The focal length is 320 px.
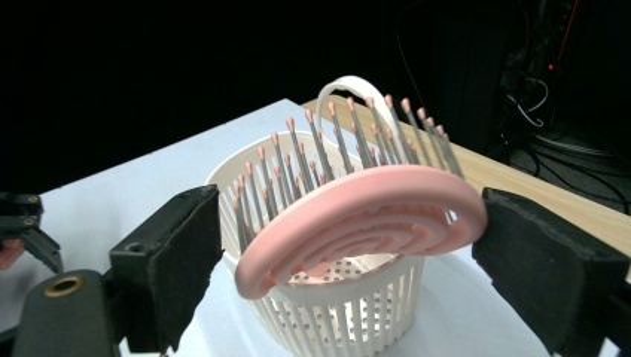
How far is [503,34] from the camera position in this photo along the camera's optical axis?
102.9 cm

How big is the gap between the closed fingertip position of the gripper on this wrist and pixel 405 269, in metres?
0.081

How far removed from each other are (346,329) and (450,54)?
47.90 inches

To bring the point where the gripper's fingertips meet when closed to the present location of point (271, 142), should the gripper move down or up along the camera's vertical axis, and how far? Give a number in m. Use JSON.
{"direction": "up", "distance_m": 0.037}

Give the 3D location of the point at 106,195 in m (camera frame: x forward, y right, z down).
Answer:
(0.422, -0.273, 0.023)

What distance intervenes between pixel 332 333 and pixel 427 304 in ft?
0.310

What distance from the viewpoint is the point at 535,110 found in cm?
131.1

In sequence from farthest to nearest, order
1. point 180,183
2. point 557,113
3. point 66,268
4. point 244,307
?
point 557,113, point 180,183, point 66,268, point 244,307

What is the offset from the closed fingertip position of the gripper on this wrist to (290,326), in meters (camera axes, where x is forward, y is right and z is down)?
(0.079, -0.023, 0.082)

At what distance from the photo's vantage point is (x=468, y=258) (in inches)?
10.56

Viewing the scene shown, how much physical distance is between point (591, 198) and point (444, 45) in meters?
0.796

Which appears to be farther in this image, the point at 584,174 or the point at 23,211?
the point at 584,174

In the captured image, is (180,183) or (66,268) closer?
(66,268)

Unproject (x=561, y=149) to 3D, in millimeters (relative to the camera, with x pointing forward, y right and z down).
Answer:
(1438, 1106, -129)

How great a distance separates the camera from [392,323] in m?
0.199

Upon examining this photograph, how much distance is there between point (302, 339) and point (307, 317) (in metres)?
0.033

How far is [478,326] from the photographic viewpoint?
0.223 meters

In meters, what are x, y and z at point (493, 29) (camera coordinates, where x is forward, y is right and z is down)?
(1.041, 0.578, -0.484)

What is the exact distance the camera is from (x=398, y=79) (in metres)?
1.355

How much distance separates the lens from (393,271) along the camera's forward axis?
0.162m

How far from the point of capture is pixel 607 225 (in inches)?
11.91

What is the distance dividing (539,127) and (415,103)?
51.1 cm

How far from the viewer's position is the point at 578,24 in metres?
1.290

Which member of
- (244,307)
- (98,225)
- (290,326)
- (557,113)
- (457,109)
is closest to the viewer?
(290,326)

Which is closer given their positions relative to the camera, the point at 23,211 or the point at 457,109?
the point at 23,211

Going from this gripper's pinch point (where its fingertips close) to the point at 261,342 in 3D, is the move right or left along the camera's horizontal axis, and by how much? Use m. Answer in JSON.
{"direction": "left", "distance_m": 0.048}

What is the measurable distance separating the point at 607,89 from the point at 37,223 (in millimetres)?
1786
